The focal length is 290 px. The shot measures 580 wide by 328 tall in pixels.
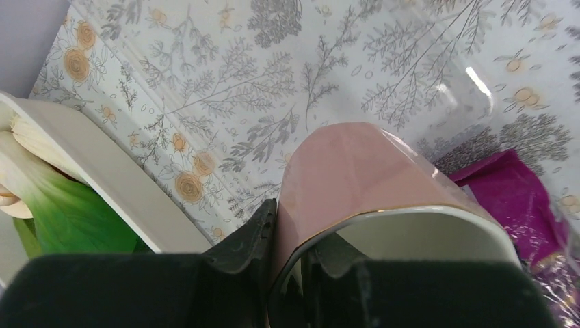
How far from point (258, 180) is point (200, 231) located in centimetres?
10.9

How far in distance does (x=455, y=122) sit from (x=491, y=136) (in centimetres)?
3.0

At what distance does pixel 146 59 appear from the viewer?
0.321m

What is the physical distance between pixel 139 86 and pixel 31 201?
0.594 ft

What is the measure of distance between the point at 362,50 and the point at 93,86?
0.320 m

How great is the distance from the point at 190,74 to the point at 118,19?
0.340ft

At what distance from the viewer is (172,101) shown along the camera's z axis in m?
0.327

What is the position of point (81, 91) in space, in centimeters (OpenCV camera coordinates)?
(-26.4, -9.4, 36.5)

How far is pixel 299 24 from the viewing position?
262mm

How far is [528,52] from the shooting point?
8.58 inches

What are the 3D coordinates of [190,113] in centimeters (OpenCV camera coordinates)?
(-11.1, -6.0, 32.4)

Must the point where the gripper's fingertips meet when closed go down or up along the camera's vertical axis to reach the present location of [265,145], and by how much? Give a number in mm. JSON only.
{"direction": "up", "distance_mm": 42}

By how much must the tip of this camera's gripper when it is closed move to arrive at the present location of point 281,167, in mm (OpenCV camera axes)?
(-8, -18, 160)

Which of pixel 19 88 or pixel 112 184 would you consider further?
pixel 19 88

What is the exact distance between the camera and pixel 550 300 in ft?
0.633

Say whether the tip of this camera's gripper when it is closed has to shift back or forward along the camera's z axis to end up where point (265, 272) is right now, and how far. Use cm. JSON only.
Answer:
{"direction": "back", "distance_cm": 6.7}

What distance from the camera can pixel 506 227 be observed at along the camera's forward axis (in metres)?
0.189

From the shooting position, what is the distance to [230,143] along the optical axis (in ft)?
1.049

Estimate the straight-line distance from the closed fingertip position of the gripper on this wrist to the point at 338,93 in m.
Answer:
0.154

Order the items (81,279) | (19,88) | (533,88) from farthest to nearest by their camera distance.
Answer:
1. (19,88)
2. (533,88)
3. (81,279)

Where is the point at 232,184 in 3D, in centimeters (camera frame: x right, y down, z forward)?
(-6.7, 2.0, 33.5)

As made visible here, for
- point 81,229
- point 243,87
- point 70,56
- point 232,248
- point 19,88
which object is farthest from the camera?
point 19,88

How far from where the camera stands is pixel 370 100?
262mm

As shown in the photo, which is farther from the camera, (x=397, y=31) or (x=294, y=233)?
(x=397, y=31)

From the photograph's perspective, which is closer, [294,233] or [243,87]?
[294,233]

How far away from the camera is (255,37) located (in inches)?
10.93

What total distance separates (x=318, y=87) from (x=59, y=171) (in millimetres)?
329
